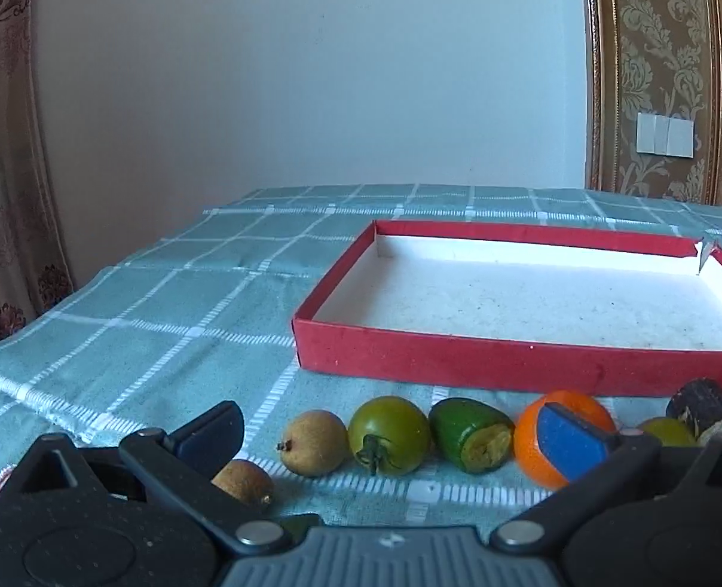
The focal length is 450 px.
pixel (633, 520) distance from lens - 0.055 metres
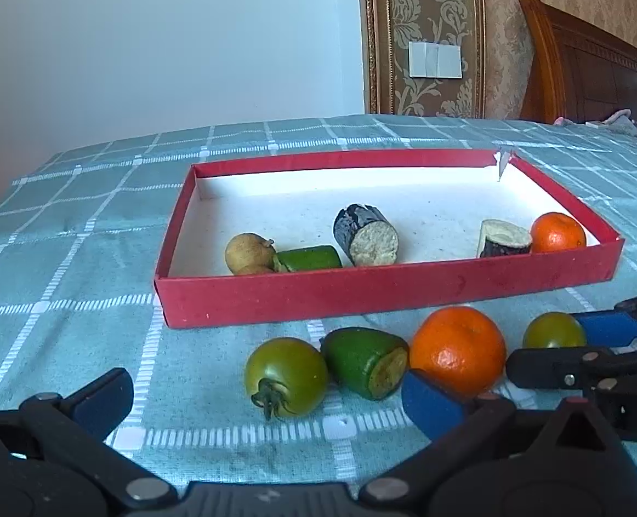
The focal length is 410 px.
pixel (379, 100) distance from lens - 0.900 metres
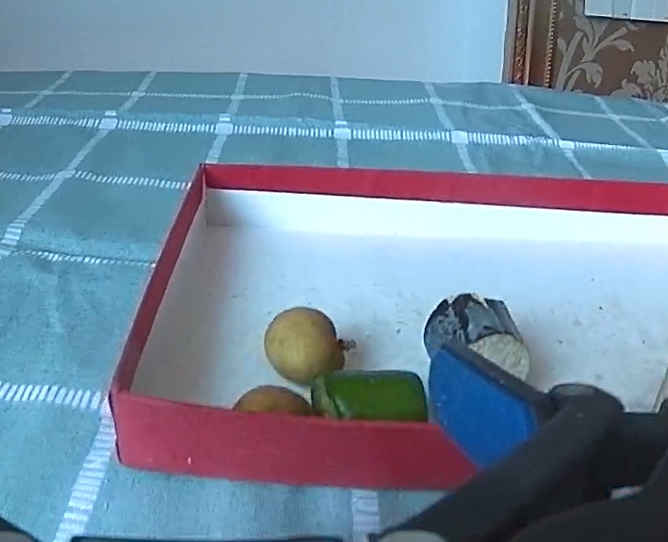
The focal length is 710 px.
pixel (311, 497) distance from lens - 0.221 metres
